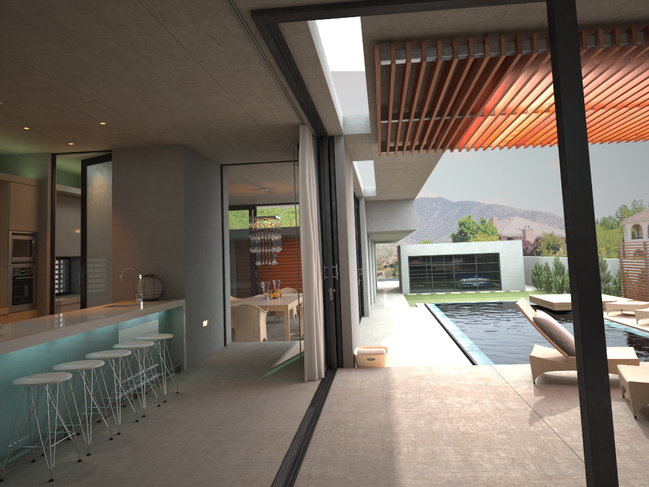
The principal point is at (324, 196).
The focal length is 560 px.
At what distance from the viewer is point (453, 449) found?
13.2 feet

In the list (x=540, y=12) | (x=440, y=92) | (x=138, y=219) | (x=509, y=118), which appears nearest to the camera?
(x=540, y=12)

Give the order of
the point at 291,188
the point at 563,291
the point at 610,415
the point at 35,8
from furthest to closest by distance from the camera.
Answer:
the point at 563,291
the point at 291,188
the point at 35,8
the point at 610,415

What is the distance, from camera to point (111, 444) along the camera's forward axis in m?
4.37

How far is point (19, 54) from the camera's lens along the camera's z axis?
4118mm

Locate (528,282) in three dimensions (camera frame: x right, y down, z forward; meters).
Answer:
(12.57, 5.29, 34.43)

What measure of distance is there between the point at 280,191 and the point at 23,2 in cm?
1032

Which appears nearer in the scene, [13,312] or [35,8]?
[35,8]

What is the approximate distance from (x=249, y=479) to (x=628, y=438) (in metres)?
2.75

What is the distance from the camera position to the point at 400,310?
648 inches

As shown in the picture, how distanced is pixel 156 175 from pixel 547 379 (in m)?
5.39

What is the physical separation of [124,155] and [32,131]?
132cm

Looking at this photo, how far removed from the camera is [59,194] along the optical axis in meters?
8.60

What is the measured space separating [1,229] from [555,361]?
6.68m

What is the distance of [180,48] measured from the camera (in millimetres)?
4117

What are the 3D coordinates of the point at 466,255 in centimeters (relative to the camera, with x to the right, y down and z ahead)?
(811, 339, 3194)

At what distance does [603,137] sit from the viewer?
23.8ft

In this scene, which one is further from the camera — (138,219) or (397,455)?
(138,219)

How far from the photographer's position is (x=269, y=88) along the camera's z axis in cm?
518

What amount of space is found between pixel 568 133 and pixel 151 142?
557 cm

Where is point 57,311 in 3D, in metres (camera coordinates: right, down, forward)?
(-3.80, 1.63, 7.98)

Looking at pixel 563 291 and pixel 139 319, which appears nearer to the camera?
pixel 139 319

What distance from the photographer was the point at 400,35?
13.3 ft
